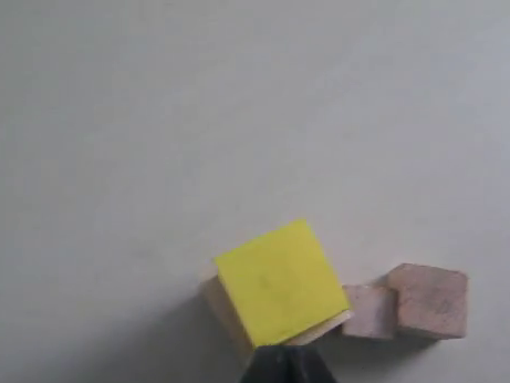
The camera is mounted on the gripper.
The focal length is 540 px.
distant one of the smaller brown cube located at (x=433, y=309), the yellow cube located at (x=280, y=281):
The smaller brown cube.
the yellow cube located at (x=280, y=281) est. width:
2.3 inches.
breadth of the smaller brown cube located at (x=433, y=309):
1.9 inches.
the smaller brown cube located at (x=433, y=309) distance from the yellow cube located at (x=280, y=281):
5.8 inches.
